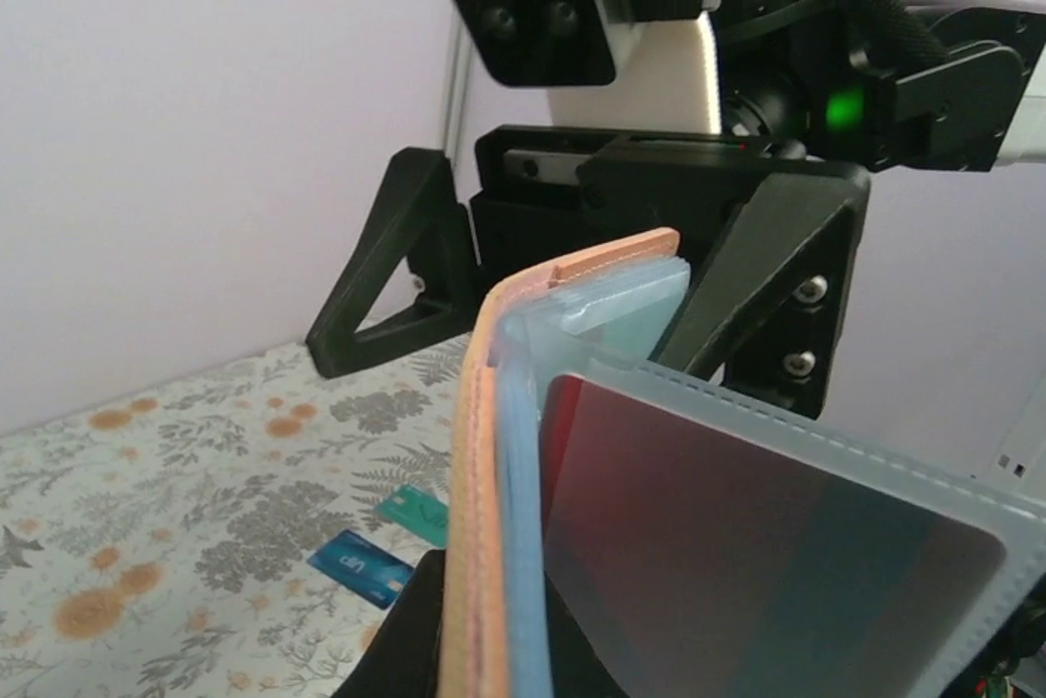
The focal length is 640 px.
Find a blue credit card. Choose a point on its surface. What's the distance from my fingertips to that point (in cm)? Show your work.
Where the fingertips would meet: pixel (481, 586), depth ≈ 9.5 cm
Blue credit card: pixel (350, 559), depth ≈ 55.4 cm
Forward = object depth − fingertip depth = 55.4 − 9.5 = 45.9 cm
Right of the fingertips ≈ -10.5 cm
Down from the fingertips ≈ 14.3 cm
Distance = √(forward² + right² + down²) = √(45.9² + (-10.5)² + 14.3²) = 49.2 cm
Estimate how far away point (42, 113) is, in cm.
56.1
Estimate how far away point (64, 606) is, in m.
0.469
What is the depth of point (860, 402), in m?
0.772
